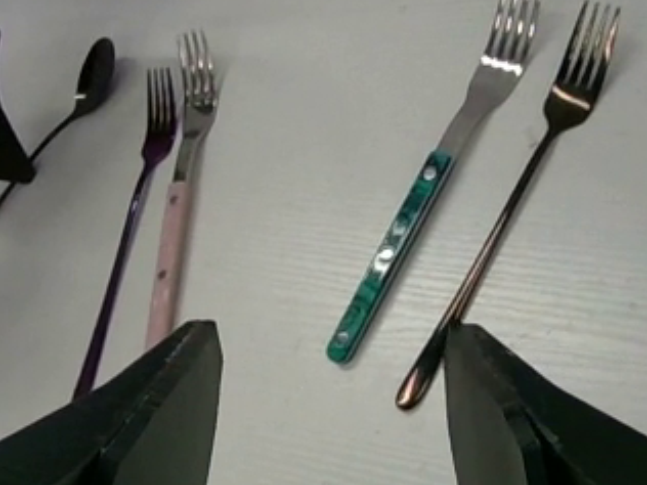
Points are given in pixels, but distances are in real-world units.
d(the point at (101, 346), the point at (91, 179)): 0.119 m
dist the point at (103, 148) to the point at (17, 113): 0.104 m
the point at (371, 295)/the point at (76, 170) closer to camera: the point at (371, 295)
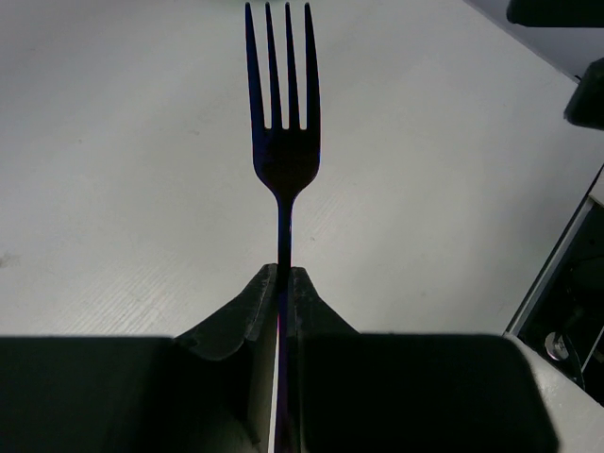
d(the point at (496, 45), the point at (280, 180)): 0.504 m
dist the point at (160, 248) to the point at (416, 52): 0.393 m
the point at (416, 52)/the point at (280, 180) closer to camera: the point at (280, 180)
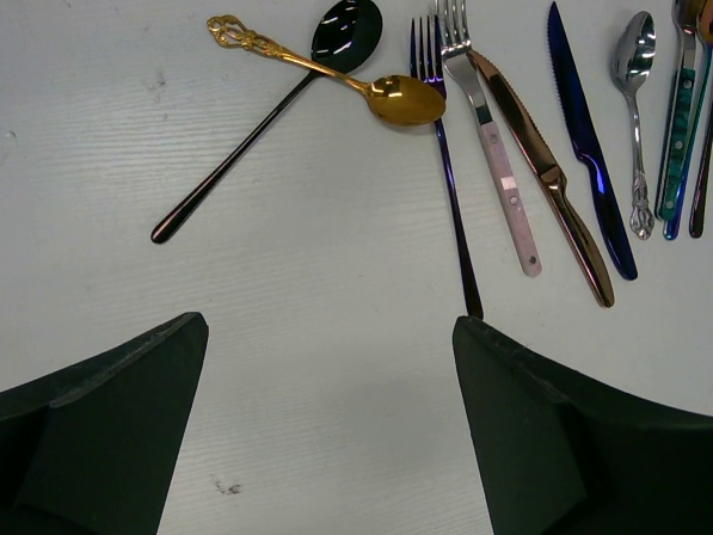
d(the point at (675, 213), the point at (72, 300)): 0.441 m
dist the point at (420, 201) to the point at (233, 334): 0.158 m
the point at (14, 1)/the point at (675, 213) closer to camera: the point at (14, 1)
